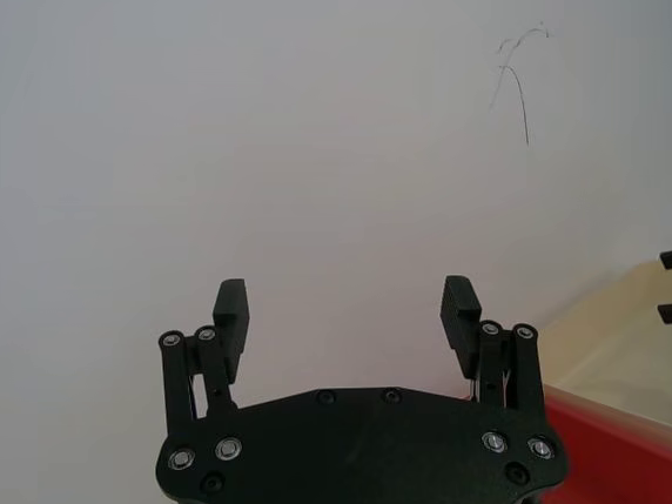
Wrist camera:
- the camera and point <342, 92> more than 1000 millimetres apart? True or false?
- false
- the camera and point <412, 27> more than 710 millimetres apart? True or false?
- false
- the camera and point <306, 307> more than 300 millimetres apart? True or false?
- true
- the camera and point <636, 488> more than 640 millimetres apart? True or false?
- false
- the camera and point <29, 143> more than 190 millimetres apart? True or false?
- true
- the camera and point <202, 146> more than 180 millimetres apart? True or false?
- true
